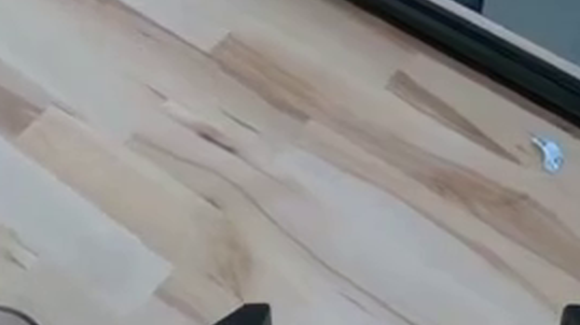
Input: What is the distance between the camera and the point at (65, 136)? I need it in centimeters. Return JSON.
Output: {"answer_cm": 47.9}
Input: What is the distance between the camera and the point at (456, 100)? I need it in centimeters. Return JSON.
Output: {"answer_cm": 46.6}
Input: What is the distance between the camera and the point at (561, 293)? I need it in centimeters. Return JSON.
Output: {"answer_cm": 39.4}
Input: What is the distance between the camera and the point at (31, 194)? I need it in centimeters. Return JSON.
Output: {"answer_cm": 45.7}
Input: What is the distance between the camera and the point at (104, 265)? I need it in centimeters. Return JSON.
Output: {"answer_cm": 42.9}
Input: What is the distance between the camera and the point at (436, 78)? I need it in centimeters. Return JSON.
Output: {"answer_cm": 47.7}
